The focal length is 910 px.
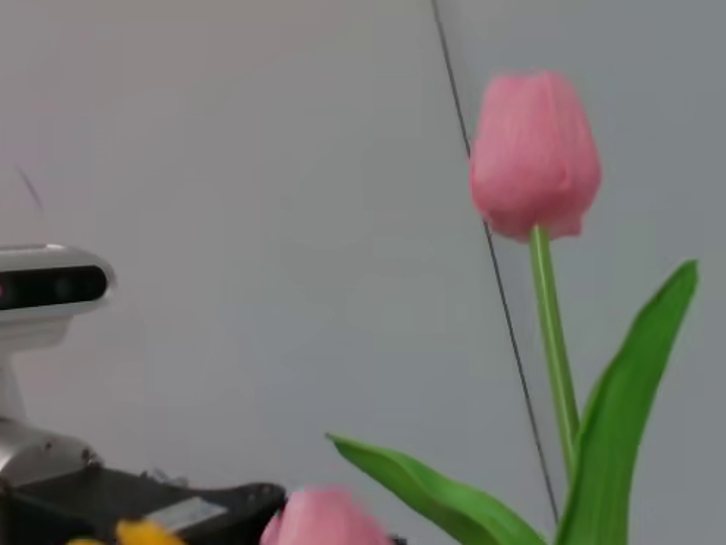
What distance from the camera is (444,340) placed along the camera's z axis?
69.2 cm

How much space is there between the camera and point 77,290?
1.399 ft

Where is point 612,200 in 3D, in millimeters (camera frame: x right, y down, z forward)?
(163, -47, 604)

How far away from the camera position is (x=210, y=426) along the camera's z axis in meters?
0.651

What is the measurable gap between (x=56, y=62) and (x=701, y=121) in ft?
1.346

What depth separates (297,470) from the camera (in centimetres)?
66.9

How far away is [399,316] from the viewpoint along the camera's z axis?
68.1cm

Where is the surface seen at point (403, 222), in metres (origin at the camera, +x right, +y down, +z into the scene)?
(0.030, -0.037, 0.676)

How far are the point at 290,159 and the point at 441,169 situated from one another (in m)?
0.114

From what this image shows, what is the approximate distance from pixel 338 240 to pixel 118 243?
155 millimetres

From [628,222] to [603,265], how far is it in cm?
3.9

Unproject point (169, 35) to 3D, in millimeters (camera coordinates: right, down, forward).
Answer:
(-132, -162, 625)

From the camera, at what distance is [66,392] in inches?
24.63

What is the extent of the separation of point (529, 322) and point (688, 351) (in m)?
0.131

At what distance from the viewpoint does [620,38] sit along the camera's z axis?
1.881ft

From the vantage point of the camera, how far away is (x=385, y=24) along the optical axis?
2.161ft

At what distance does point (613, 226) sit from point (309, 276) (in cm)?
21.4

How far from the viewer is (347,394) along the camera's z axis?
2.217 ft
